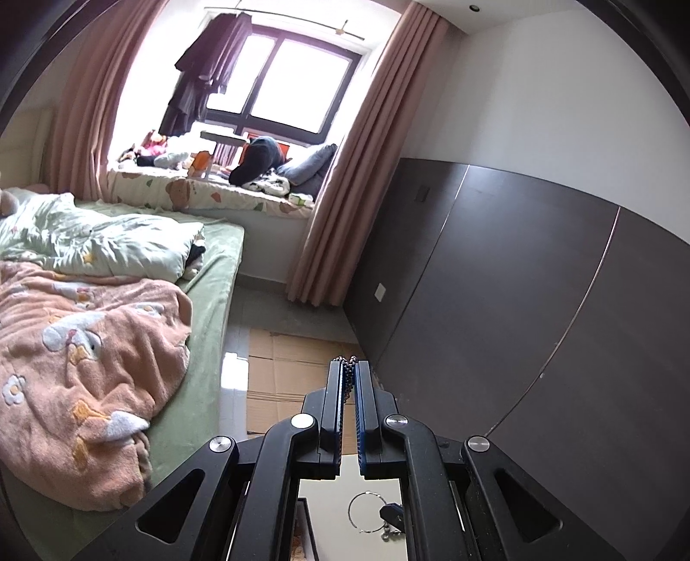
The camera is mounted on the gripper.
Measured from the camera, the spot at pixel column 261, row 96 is 1.84 meters away.
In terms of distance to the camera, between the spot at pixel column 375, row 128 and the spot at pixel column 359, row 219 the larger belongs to the spot at pixel column 359, row 219.
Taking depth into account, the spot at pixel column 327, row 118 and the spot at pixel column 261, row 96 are 0.68 meters apart.
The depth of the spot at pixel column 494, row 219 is 0.85 meters.
